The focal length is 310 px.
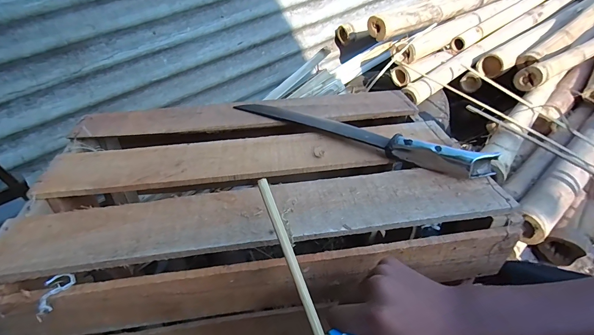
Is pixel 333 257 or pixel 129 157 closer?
pixel 333 257

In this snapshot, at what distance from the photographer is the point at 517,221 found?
1.172 feet

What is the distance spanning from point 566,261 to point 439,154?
0.520 meters

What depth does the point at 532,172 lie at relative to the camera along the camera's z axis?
27.10 inches

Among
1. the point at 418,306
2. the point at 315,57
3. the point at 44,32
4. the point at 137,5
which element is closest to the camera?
the point at 418,306

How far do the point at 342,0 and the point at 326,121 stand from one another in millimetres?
871

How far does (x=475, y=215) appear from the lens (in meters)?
0.353

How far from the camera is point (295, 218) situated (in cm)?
35.0

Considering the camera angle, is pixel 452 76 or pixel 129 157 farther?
pixel 452 76

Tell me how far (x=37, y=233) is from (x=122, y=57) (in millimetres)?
616

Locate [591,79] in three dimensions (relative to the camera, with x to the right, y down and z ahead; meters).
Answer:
(0.823, -0.244, 0.882)

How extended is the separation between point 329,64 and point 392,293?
1.133 metres

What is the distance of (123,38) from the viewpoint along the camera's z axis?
835 millimetres

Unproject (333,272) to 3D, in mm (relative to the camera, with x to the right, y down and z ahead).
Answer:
(42, 120, 361)

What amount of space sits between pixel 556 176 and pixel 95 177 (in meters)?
0.817

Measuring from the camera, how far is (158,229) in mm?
344

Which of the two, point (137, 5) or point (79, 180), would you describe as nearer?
point (79, 180)

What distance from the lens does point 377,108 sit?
550 mm

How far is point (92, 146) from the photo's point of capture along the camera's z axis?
1.690 ft

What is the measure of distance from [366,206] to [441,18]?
0.971m

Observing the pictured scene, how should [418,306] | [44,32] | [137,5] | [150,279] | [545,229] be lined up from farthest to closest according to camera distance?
[137,5] > [44,32] > [545,229] > [150,279] > [418,306]

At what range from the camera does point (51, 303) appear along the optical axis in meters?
0.308

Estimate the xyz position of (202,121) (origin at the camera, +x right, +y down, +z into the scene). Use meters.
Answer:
(-0.157, -0.076, 0.522)
